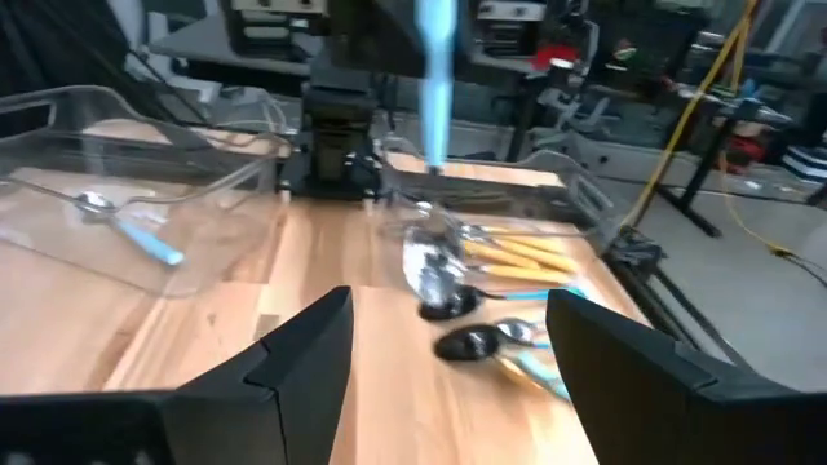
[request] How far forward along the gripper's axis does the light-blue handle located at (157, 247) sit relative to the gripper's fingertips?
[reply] 28.1 centimetres.
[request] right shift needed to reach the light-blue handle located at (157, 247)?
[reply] No.
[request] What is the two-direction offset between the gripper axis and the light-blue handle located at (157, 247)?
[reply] 27.2 centimetres left, 10.3 centimetres down.
